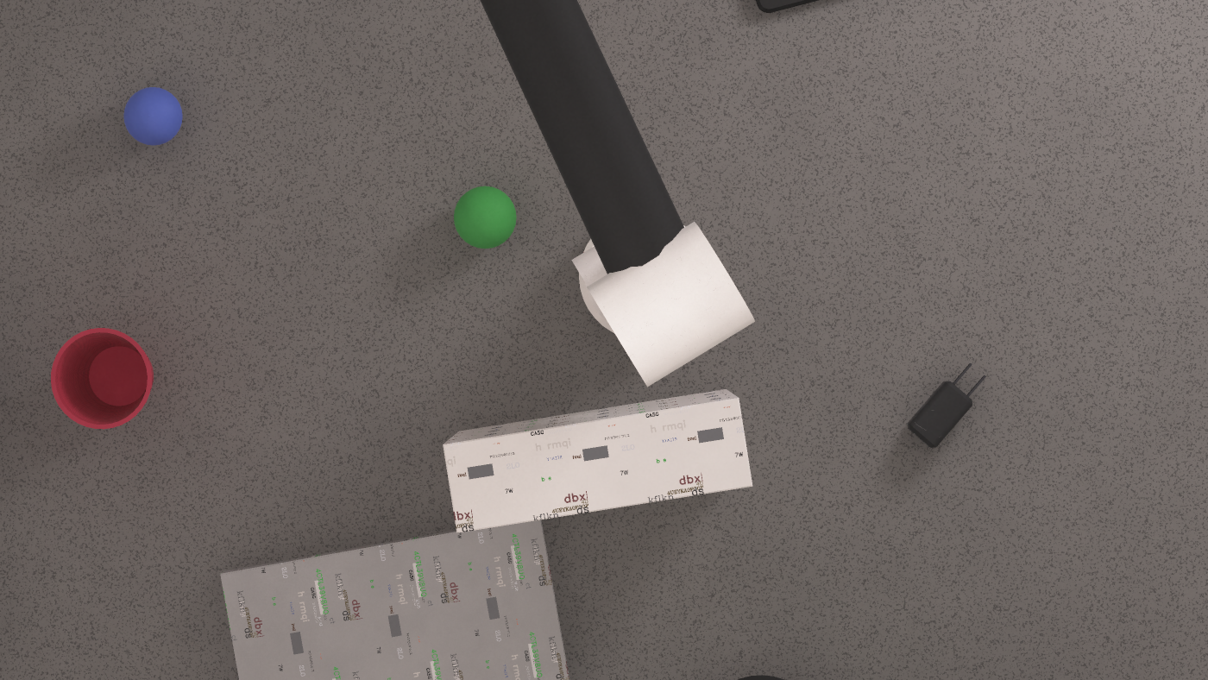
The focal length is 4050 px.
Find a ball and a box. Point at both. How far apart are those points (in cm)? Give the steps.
Ball: pixel (485, 217), depth ≈ 274.1 cm
Box: pixel (597, 460), depth ≈ 251.1 cm
Gap in the image plane ≈ 17.5 cm
Depth gap = 274.1 - 251.1 = 23.0 cm
Straight-line distance = sqrt(gap in the image plane^2 + depth gap^2) = sqrt(17.5^2 + 23.0^2) = 28.9 cm
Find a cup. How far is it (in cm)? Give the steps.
Position in the image: (101, 378)
Opposite edges: (65, 343), (137, 414)
Apparent size = sqrt((137 - 65)^2 + (414 - 343)^2) = 101 px
True size ≈ 7.1 cm
Distance = focal length * true size / apparent size = 4050 * 7.1 / 101 = 284.7 cm
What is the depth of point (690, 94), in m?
2.784
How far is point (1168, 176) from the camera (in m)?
2.784
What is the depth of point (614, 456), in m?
2.511
